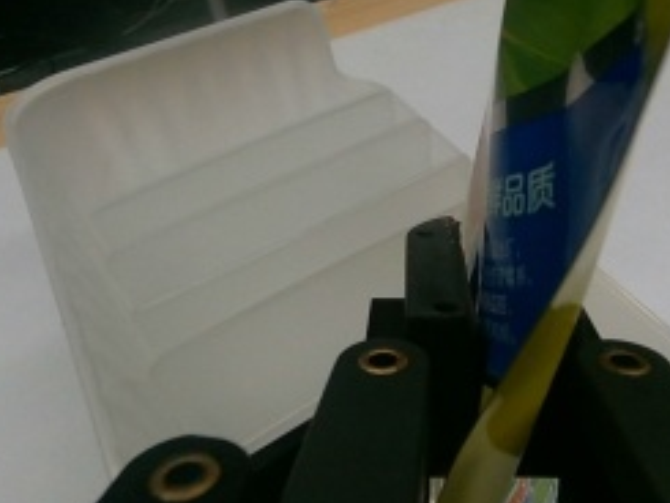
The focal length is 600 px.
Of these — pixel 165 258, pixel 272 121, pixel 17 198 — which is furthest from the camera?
pixel 17 198

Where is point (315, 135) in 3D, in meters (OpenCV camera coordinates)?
(-0.008, -0.051, 0.261)

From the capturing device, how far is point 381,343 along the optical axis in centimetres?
7.6

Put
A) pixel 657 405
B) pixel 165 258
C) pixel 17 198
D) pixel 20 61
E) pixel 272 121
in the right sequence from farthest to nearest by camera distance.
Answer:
pixel 20 61, pixel 17 198, pixel 272 121, pixel 165 258, pixel 657 405

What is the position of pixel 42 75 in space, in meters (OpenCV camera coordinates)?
(-0.793, -0.485, 1.718)

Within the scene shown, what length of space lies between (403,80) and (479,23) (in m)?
0.09

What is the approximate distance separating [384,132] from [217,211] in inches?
3.18

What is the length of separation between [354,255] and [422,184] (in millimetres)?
55

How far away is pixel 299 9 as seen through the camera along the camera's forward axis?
0.801 ft

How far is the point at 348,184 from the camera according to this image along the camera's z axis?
0.27 metres

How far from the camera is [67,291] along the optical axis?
15.8 cm

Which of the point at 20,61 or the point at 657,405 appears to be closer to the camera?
the point at 657,405

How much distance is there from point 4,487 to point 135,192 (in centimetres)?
11.3

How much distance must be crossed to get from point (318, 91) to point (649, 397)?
227mm

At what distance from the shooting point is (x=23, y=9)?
160.5cm

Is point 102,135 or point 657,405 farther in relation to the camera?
point 102,135

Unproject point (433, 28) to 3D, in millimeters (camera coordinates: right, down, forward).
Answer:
(68, -153, 397)

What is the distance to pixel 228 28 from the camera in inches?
9.36

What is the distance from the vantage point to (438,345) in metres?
0.08

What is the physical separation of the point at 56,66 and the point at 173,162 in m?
1.70

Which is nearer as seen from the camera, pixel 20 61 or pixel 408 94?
pixel 408 94

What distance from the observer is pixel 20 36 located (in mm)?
1660

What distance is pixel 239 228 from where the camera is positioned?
25.0cm
